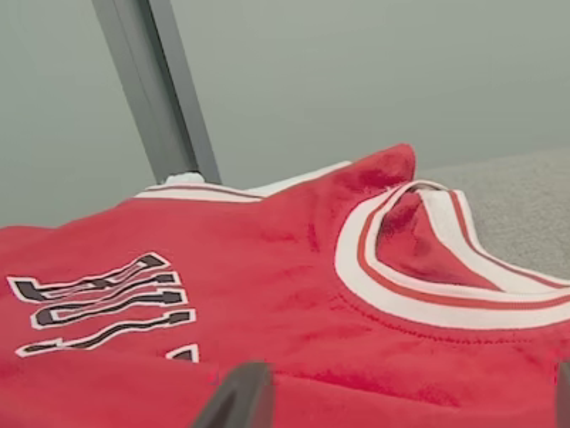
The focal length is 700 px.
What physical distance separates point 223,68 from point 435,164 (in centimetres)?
22.6

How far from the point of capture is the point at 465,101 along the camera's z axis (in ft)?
2.292

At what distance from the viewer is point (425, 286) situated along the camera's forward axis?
0.828 feet

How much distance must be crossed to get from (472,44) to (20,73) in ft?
1.387

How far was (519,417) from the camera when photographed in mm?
174

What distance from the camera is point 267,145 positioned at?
732 millimetres

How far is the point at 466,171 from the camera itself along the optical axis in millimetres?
383

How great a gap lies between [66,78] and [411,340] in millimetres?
569

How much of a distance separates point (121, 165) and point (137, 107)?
0.206ft

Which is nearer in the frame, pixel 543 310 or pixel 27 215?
pixel 543 310

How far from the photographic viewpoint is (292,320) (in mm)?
254

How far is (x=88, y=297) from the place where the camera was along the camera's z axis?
12.02 inches

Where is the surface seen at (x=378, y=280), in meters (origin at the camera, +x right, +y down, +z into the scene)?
(0.035, 0.025, 0.267)

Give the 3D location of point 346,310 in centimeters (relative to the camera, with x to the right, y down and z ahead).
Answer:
(2.2, 3.6, 25.8)

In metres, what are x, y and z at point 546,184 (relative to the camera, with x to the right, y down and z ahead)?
(0.130, -0.016, 0.340)

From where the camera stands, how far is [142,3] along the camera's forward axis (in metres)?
0.699

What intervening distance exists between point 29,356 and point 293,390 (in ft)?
0.299

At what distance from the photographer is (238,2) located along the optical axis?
0.676m

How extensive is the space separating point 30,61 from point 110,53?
0.239ft
